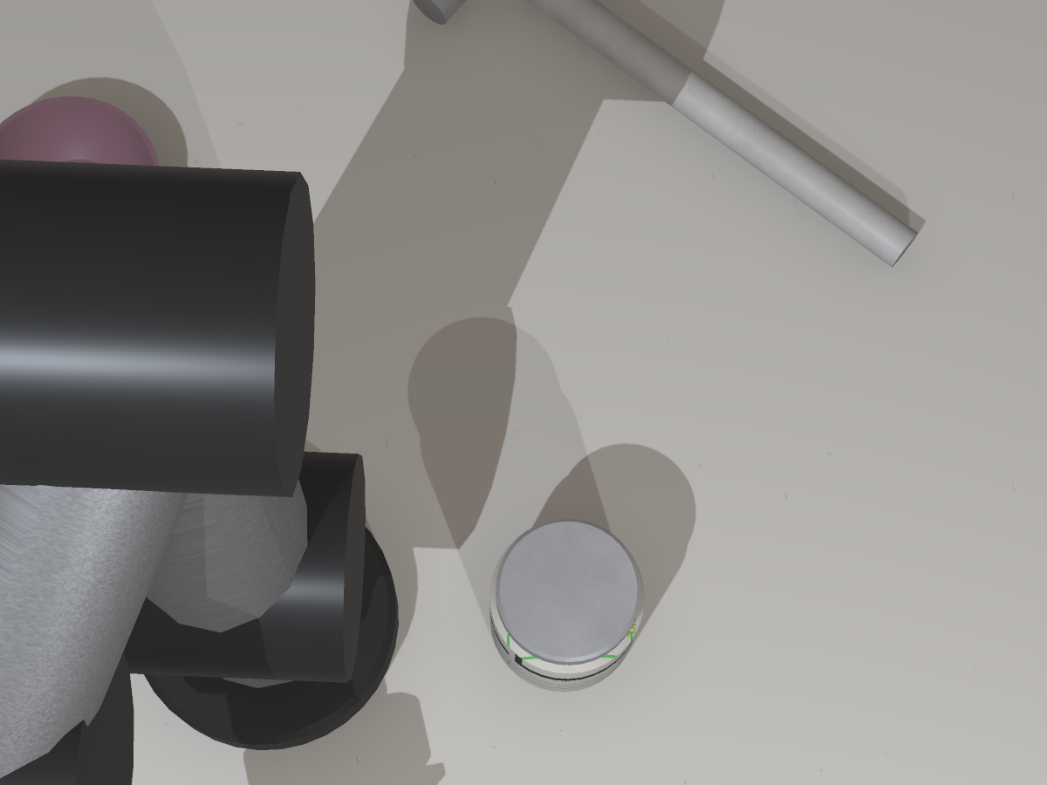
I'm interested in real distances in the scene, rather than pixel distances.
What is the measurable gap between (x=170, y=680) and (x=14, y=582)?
1.269 feet

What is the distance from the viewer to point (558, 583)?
3.198 feet

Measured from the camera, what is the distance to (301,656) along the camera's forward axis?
2.850 feet

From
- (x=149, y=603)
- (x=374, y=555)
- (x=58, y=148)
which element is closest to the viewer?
(x=149, y=603)

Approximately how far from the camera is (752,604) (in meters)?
1.070

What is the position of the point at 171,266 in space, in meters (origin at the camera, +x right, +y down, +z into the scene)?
(-0.108, -0.039, 0.589)

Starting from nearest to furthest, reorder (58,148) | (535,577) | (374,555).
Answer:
(535,577), (374,555), (58,148)

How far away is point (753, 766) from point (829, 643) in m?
0.081

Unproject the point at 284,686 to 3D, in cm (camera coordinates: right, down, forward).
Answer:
(-12.7, 15.6, 101.9)

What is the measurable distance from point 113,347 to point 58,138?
58.0 cm

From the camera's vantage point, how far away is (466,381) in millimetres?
1105

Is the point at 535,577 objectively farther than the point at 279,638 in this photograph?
Yes

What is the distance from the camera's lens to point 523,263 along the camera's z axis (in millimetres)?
1126

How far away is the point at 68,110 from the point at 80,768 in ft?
1.721

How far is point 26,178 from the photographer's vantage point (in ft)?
2.003

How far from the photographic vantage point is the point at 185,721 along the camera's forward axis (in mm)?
1017

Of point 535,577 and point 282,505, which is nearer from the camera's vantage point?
point 282,505

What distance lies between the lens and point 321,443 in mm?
1093

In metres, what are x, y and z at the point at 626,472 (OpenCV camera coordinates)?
(0.058, 0.045, 1.091)

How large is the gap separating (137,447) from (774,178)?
23.97 inches

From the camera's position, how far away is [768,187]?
3.743 feet

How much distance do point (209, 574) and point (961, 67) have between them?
2.015ft
